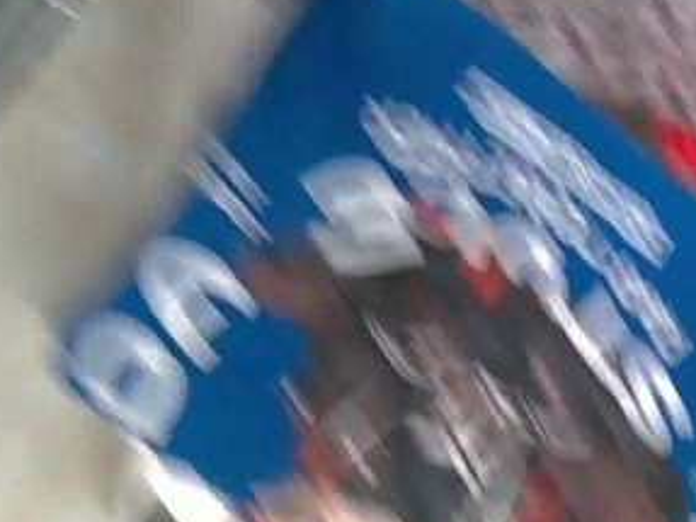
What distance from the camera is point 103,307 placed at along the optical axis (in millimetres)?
299

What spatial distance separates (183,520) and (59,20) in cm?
23.2

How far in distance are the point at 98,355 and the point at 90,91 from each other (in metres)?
0.162

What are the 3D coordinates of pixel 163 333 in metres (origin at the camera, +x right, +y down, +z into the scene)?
(-0.055, 0.022, 0.300)

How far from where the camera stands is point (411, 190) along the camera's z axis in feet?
1.102

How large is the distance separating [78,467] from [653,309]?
0.218m

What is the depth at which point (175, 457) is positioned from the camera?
0.971 ft

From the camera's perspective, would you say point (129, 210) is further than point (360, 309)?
Yes

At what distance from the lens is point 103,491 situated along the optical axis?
350 mm

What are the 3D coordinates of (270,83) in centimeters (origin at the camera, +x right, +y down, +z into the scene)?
(-2.5, -6.0, 32.6)

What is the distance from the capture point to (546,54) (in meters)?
0.476

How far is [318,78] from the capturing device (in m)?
0.329

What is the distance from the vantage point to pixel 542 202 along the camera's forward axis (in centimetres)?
34.8

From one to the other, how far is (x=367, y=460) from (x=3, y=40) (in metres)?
0.260

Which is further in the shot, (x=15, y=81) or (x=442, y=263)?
(x=15, y=81)

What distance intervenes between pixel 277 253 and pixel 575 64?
0.756ft

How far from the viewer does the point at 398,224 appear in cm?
33.1

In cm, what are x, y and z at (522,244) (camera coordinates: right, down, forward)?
(6.4, -0.6, 34.2)

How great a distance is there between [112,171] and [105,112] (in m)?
0.028

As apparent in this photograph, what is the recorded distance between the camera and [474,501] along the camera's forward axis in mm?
306

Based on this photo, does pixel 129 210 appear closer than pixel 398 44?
No
